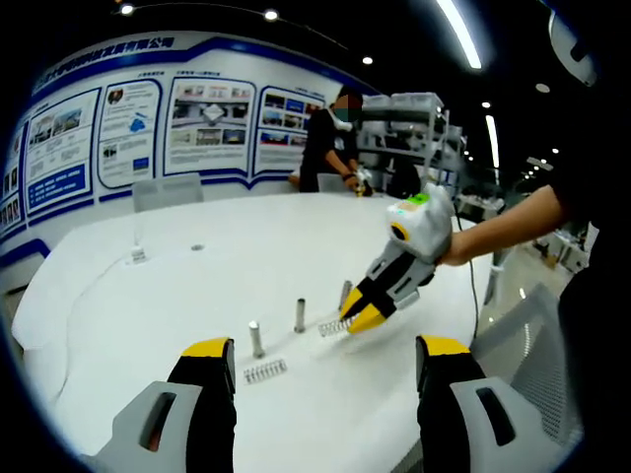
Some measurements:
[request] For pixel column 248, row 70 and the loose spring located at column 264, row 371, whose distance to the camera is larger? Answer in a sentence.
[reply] As for pixel column 248, row 70 and the loose spring located at column 264, row 371, the farther away is pixel column 248, row 70.
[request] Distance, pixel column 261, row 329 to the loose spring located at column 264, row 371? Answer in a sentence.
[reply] Pixel column 261, row 329 and the loose spring located at column 264, row 371 sit about 3.0 inches from each other.
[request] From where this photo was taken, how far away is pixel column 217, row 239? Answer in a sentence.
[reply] Relative to the camera, pixel column 217, row 239 sits at a depth of 21.9 inches.
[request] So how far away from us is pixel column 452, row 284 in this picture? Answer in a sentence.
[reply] The scene depth at pixel column 452, row 284 is 17.9 inches.
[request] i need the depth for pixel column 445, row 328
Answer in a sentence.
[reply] Judging by eye, pixel column 445, row 328 is 12.1 inches from the camera.
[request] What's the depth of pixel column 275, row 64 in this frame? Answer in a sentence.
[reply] The distance from the camera to pixel column 275, row 64 is 70.3 inches.
